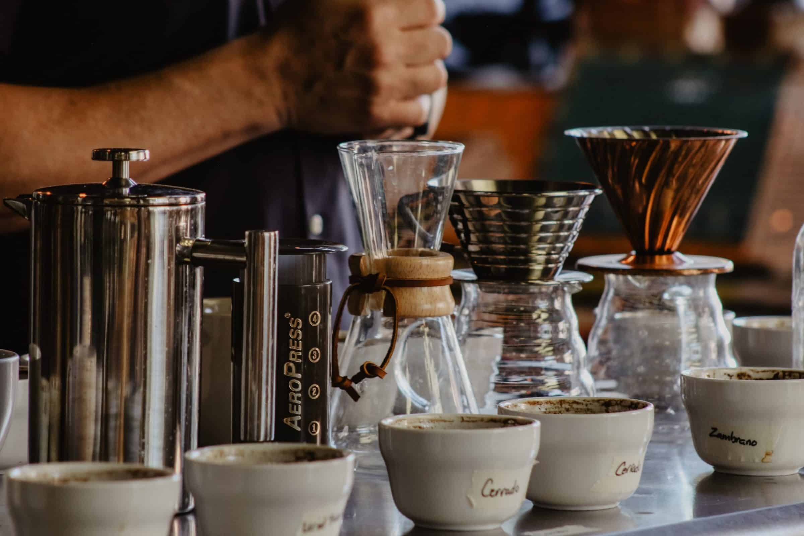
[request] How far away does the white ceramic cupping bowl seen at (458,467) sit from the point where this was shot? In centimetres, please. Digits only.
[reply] 94.9
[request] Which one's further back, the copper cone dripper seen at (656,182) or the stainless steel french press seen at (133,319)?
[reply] copper cone dripper
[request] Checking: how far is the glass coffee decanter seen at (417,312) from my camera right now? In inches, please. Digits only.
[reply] 43.1
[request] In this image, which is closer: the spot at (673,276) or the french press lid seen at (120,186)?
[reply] french press lid seen at (120,186)
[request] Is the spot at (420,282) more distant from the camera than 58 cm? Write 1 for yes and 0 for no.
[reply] 1
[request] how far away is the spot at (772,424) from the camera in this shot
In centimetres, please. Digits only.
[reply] 110.1
